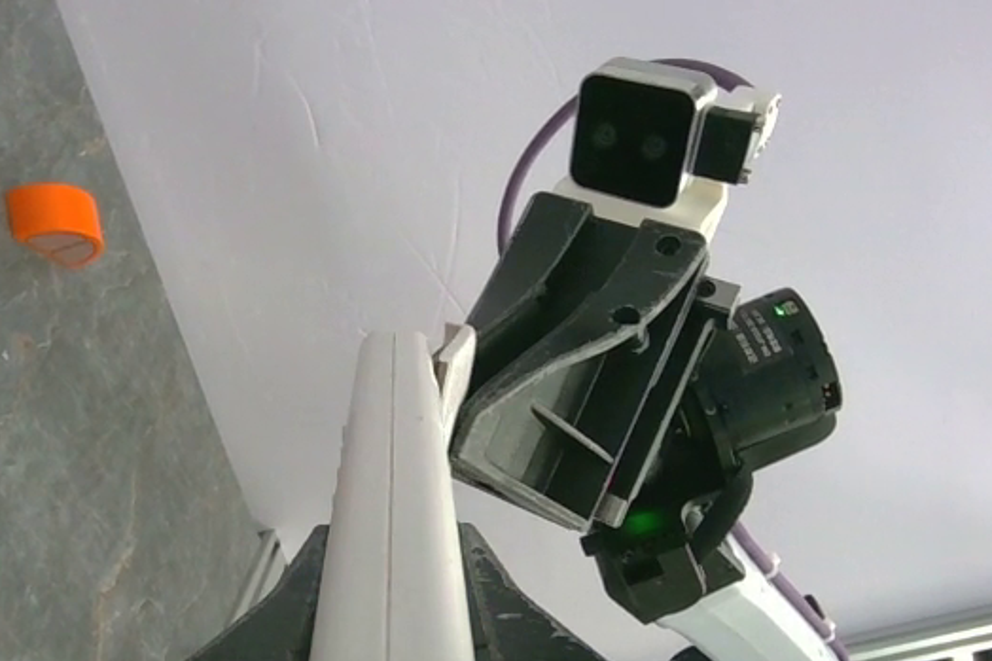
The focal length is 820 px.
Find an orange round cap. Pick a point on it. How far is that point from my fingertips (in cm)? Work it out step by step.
Where the fingertips would meet: at (397, 540), depth ~ 14.9 cm
Orange round cap: at (52, 213), depth ~ 50.2 cm
Forward = object depth - fingertip depth = 50.2 - 14.9 = 35.3 cm
Right of the fingertips ~ -21.8 cm
Down from the fingertips ~ -15.7 cm
Straight-line distance = sqrt(forward**2 + right**2 + down**2) = sqrt(35.3**2 + (-21.8)**2 + (-15.7)**2) = 44.4 cm
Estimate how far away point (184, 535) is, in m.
0.63
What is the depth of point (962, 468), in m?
0.80
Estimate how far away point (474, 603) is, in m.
0.10
